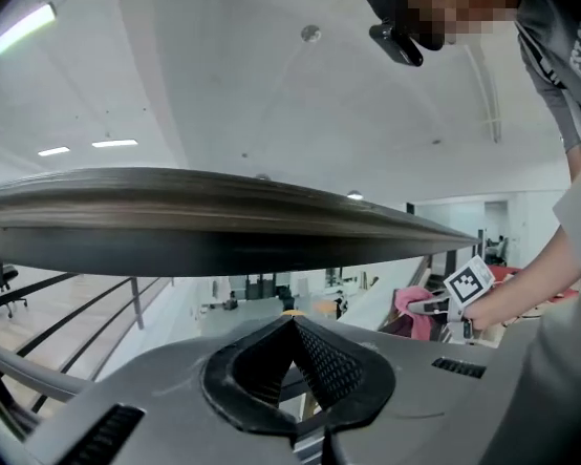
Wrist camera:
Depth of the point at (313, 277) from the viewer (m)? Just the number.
9.68
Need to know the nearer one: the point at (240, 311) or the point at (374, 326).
point at (374, 326)
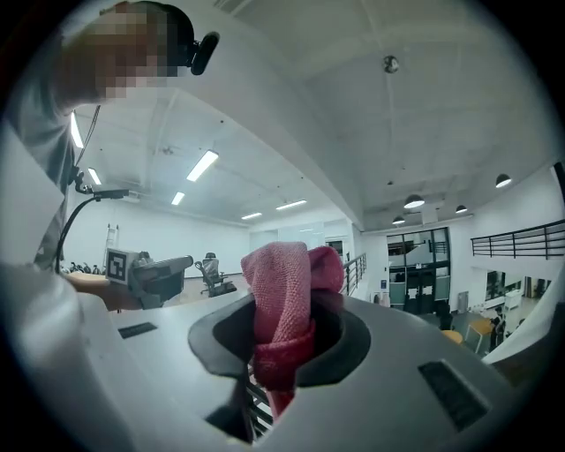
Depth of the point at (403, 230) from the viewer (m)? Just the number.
5.52
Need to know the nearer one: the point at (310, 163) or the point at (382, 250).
point at (310, 163)
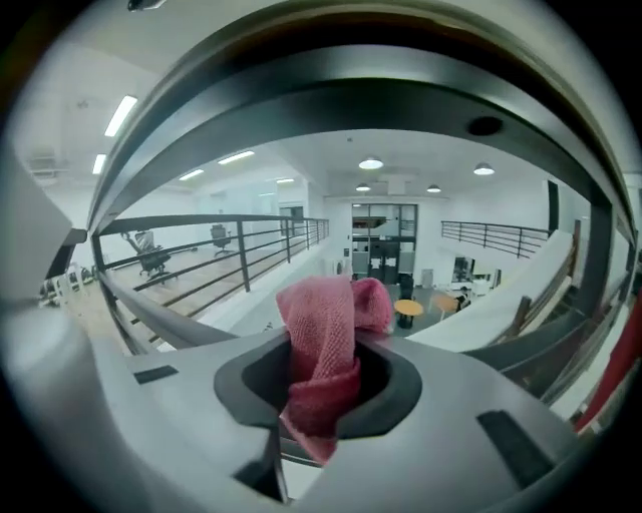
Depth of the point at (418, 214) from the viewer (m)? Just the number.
7.01
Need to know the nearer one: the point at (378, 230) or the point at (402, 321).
point at (402, 321)
